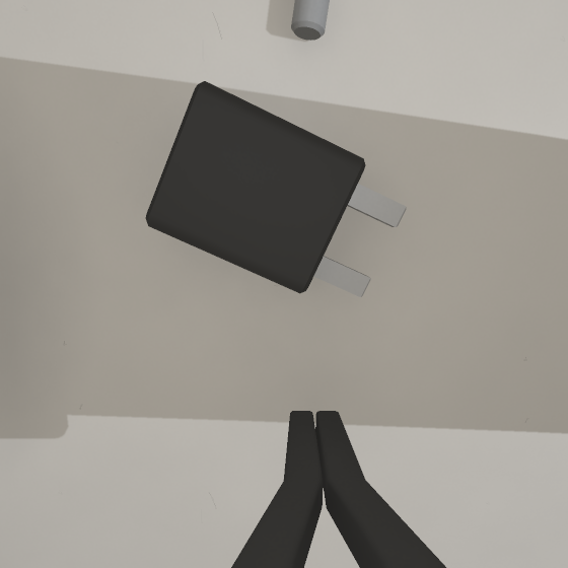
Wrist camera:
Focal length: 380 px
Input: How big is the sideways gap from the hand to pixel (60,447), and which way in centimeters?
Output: 8.6 cm to the left.
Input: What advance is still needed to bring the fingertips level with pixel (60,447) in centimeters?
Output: About 1.1 cm.
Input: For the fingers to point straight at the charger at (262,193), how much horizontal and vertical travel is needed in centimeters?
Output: 1.5 cm to the left; 6.9 cm up.
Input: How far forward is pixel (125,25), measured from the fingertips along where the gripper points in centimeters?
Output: About 1.2 cm.
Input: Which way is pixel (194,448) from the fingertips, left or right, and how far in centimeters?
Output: 4.0 cm to the left.
